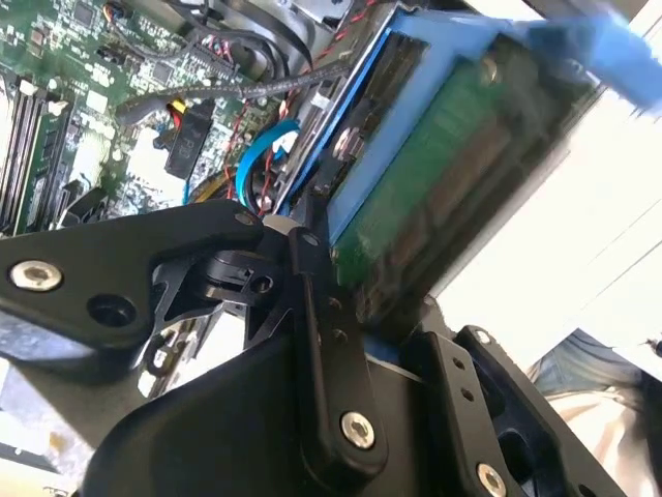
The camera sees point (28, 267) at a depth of 67 mm.
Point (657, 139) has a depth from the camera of 326 mm.
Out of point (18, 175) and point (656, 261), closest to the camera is point (18, 175).
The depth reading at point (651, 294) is 523 mm.
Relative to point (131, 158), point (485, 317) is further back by 102 mm.
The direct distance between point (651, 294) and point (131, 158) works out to 621 mm.
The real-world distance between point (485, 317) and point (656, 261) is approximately 167 mm.
